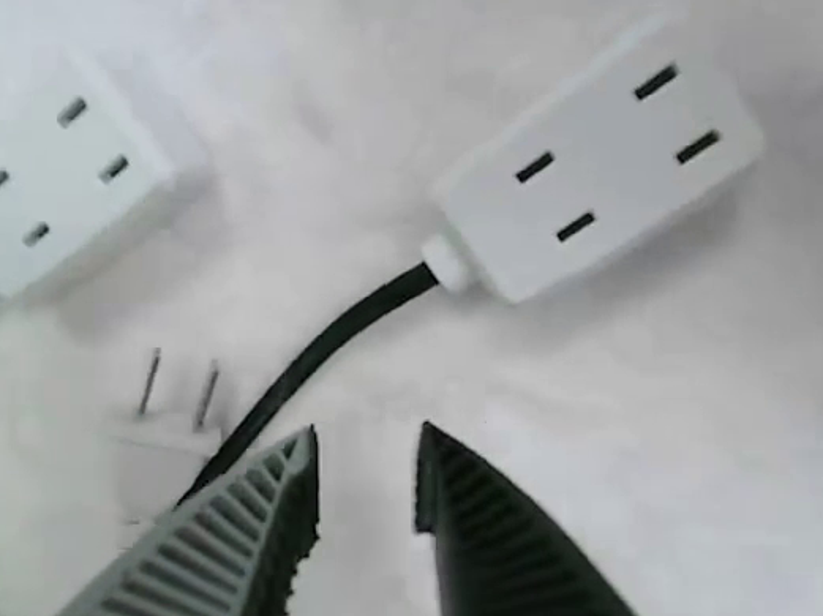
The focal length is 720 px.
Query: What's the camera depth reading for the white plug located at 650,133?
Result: Around 11.5 cm
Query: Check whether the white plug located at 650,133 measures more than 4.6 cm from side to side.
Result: No
